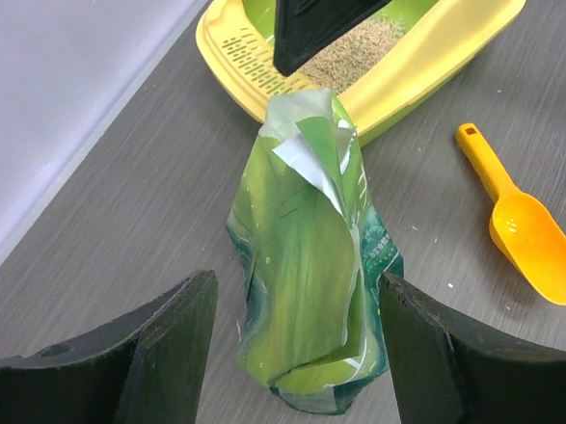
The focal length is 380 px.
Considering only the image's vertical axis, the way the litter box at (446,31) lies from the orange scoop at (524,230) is up.
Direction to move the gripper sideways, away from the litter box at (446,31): left.
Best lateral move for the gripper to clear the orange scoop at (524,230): left.
